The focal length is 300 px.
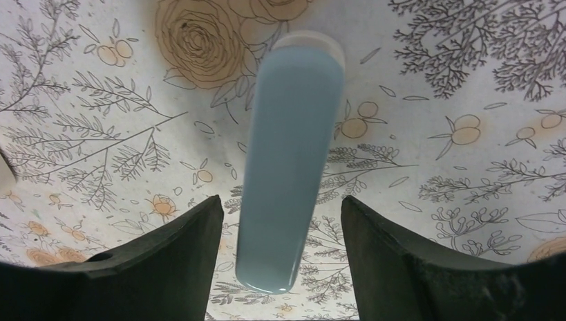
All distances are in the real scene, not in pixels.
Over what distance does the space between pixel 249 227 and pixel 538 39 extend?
0.12 meters

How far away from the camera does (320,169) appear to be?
0.344 feet

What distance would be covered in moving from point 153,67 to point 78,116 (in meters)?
0.06

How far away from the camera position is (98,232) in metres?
0.23

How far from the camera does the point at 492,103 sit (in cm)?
12.0

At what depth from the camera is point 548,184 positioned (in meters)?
0.14

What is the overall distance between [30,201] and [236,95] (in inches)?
8.00

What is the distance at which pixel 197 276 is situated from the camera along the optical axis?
102 mm

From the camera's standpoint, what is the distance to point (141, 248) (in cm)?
8.2

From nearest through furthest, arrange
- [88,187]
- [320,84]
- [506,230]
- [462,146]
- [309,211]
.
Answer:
[320,84], [309,211], [462,146], [506,230], [88,187]

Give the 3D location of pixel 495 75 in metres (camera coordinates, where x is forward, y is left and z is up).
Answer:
(0.113, -0.081, 0.032)

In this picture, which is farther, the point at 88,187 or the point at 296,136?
the point at 88,187

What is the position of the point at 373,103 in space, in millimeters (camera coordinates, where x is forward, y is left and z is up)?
(129, -39, 25)

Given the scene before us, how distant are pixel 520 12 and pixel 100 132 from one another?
0.20 m

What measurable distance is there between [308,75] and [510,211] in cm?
13.2

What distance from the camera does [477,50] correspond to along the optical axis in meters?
0.11

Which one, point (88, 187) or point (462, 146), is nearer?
point (462, 146)

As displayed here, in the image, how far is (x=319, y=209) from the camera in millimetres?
174

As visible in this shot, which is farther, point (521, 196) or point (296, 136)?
point (521, 196)

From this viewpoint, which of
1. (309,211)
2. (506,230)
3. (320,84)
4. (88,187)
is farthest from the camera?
(88,187)

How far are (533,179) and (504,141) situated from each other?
0.089 feet

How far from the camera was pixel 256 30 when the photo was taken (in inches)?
4.72

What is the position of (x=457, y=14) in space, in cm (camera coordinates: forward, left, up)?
(10.4, -6.1, 5.1)
